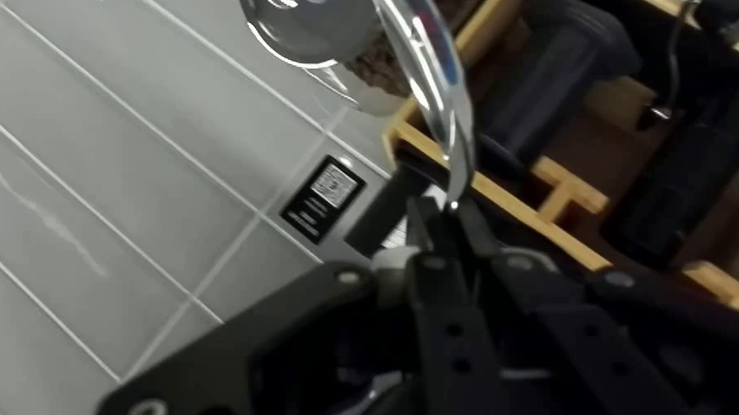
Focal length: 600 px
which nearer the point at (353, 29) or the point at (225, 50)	point at (353, 29)
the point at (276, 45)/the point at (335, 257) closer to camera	point at (276, 45)
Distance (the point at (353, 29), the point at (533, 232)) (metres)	0.184
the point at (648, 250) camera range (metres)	0.423
